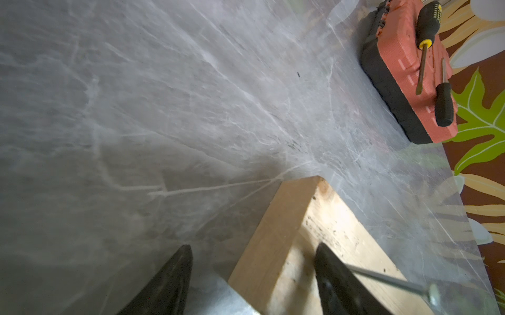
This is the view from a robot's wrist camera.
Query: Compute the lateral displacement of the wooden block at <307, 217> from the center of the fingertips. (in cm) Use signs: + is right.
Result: +3.2
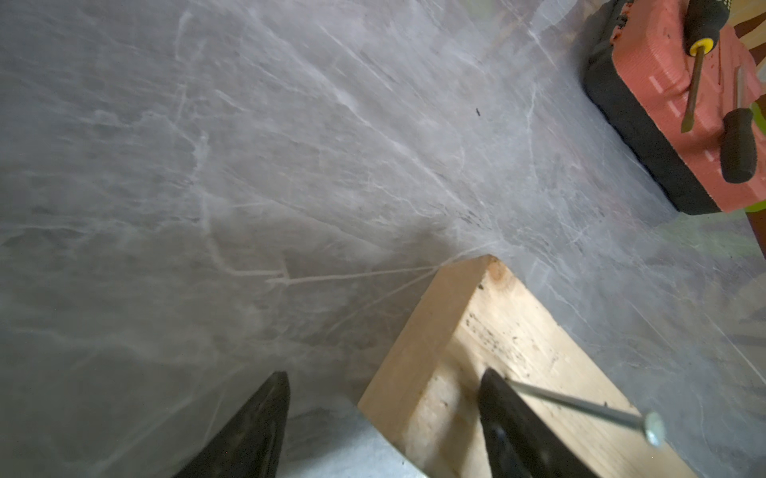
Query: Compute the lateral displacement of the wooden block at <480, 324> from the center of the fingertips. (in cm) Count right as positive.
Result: +3.8
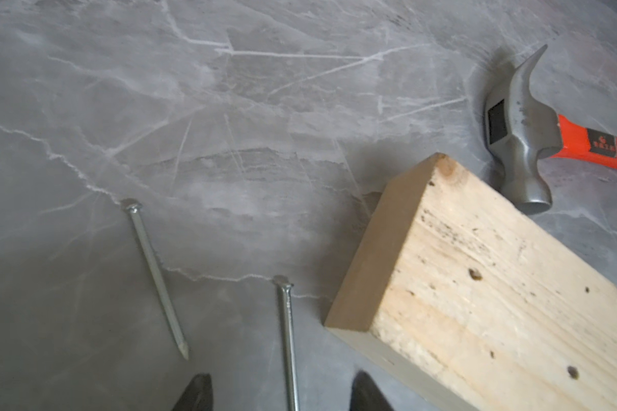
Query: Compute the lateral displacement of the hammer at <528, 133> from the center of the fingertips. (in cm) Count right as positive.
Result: +14.1
